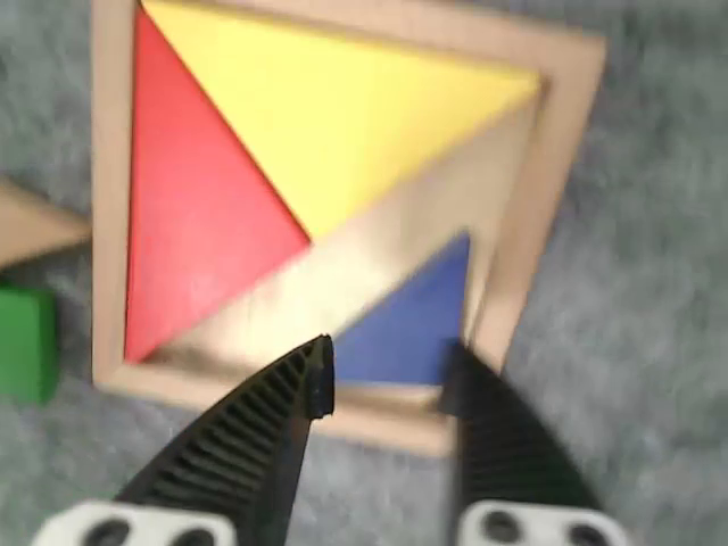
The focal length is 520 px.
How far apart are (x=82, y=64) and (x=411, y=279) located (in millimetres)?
112

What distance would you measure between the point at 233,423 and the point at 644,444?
0.145m

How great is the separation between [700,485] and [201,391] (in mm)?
172

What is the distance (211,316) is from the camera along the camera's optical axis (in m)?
0.164

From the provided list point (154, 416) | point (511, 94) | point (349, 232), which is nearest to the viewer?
point (511, 94)

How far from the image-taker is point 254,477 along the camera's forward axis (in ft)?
0.278

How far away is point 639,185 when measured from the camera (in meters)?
0.145

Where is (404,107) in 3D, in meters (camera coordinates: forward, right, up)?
(0.132, 0.012, 0.041)

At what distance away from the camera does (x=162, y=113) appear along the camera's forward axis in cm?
14.0

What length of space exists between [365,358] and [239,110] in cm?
8.2

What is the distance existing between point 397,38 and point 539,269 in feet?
0.254

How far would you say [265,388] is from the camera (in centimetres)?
10.7

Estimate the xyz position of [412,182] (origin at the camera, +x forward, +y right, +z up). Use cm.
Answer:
(14.5, 1.5, 2.4)

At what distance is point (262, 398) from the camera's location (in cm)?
10.6

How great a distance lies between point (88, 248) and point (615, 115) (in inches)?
6.27

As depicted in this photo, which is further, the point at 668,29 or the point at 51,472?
the point at 51,472

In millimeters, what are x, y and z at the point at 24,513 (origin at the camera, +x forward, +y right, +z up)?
(202, -131, -97)

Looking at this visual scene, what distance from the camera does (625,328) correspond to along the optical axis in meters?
0.160

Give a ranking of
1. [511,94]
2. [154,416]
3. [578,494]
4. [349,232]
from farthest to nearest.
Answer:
[154,416] > [349,232] > [511,94] > [578,494]

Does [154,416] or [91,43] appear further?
[154,416]

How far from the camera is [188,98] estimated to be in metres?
0.137

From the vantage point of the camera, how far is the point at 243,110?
13.5cm
